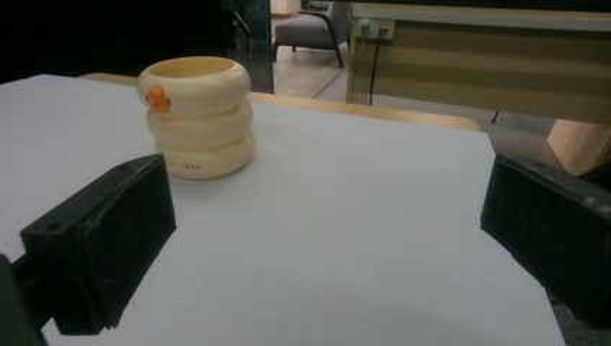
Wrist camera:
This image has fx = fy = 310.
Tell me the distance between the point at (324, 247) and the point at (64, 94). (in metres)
Just about 0.54 m.
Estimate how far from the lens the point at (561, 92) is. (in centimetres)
About 136 cm from the camera.
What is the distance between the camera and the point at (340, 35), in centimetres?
Somewhere near 356 cm.
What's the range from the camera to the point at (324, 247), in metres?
0.23 m from the camera.
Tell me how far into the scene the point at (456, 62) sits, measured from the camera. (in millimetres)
Roughly 1441 mm from the viewpoint.
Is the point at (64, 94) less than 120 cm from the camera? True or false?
true
